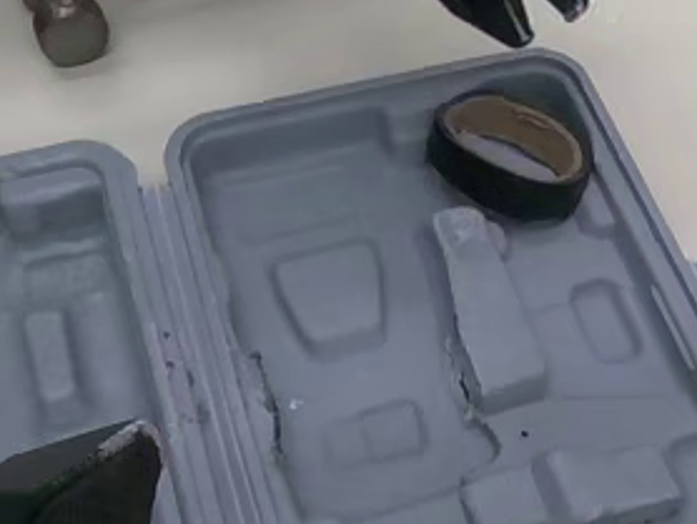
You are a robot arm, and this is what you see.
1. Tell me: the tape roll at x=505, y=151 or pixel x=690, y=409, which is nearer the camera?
pixel x=690, y=409
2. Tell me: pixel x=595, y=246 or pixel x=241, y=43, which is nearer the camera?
pixel x=595, y=246
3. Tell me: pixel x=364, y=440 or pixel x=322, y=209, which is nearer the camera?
pixel x=364, y=440
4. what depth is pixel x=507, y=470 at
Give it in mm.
225
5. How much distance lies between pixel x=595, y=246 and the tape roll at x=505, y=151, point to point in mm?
37
